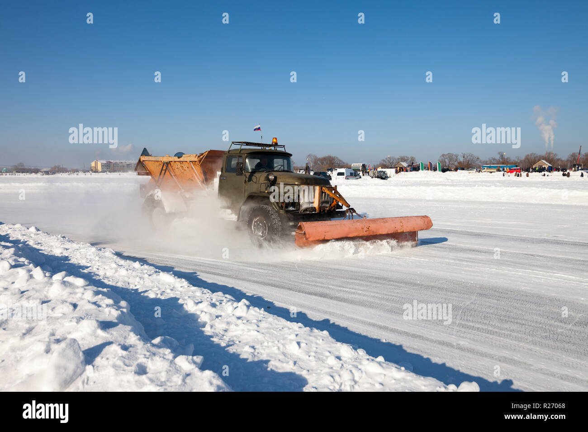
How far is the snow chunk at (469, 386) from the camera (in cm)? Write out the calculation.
Opposite edges: (457, 388), (479, 388)
Physical span ≈ 16.3 cm
Span in pixels = 479 − 457 = 22 px
Focal length ≈ 370 px
Depth = focal length × physical span ÷ span in pixels = 370 × 16.3 ÷ 22 = 274.1 cm
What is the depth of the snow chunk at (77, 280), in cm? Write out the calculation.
Opposite edges: (65, 277), (87, 284)
Physical span ≈ 29.5 cm
Span in pixels = √((87 − 65)² + (284 − 277)²) = 23 px
Depth = focal length × physical span ÷ span in pixels = 370 × 29.5 ÷ 23 = 474.6 cm
